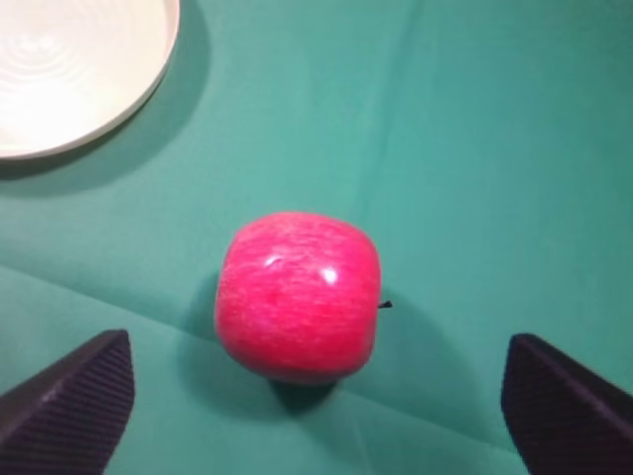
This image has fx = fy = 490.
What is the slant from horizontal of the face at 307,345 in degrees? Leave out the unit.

34

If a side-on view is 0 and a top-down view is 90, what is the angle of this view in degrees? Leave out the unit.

73

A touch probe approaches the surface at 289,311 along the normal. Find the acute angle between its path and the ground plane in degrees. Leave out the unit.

72

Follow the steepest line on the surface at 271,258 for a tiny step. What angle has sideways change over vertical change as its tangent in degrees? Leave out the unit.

71

